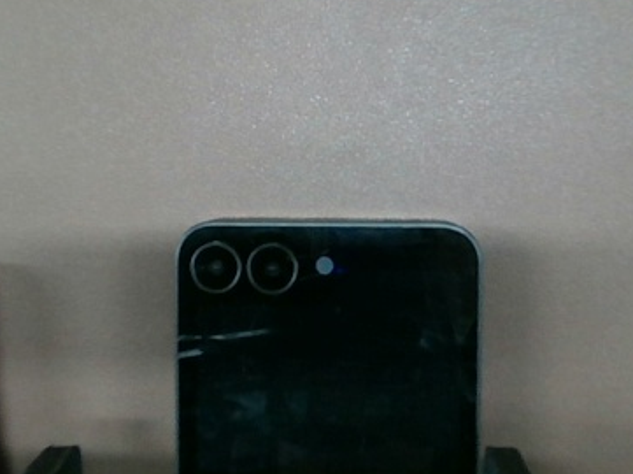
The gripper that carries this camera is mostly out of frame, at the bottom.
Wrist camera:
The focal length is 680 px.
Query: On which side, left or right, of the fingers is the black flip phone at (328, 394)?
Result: right
